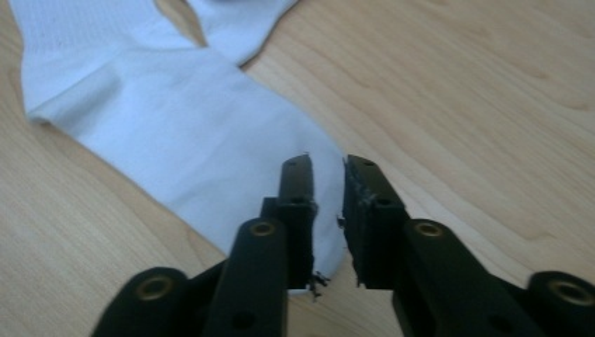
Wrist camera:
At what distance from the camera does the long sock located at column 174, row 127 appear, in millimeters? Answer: The long sock located at column 174, row 127 sits 160 mm from the camera.
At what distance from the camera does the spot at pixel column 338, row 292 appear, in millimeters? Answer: The spot at pixel column 338, row 292 sits 152 mm from the camera.
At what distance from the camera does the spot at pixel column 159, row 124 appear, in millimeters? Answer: The spot at pixel column 159, row 124 sits 159 mm from the camera.
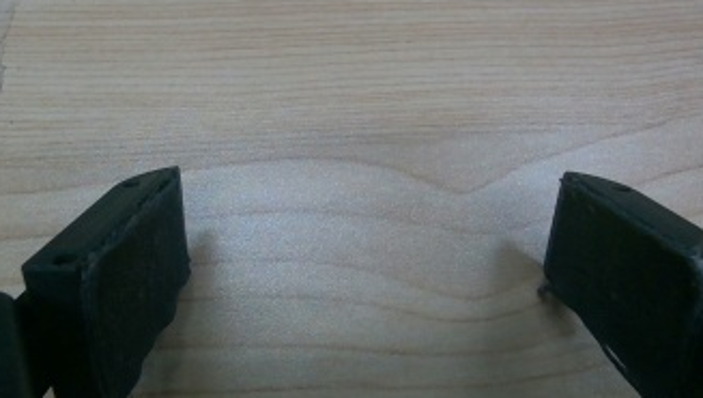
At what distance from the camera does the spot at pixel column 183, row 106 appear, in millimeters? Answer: The spot at pixel column 183, row 106 sits 115 mm from the camera.
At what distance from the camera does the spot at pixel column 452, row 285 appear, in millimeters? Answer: The spot at pixel column 452, row 285 sits 100 mm from the camera.
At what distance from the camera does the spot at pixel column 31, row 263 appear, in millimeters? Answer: The spot at pixel column 31, row 263 sits 59 mm from the camera.
